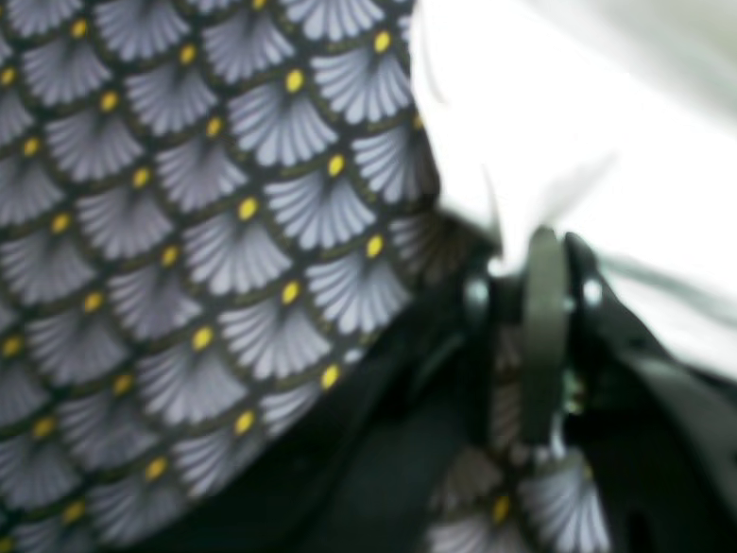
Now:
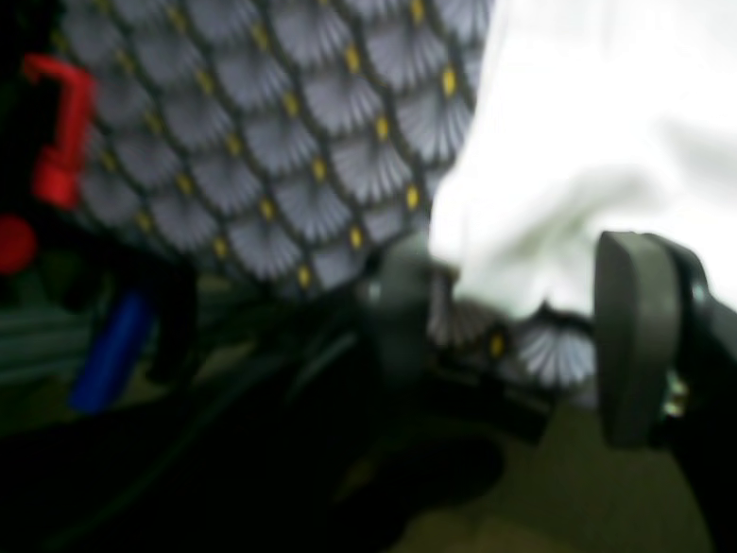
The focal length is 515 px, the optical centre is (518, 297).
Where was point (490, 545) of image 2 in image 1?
out of view
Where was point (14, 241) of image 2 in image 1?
out of view
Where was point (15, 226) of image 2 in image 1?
out of view
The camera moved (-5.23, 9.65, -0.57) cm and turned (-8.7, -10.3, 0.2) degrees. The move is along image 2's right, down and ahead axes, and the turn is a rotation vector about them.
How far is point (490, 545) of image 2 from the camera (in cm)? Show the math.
Match in image 1: out of view, so can't triangulate
Depth ≈ 101.2 cm
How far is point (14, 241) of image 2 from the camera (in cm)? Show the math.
Match in image 1: out of view, so can't triangulate
Depth ≈ 20.0 cm
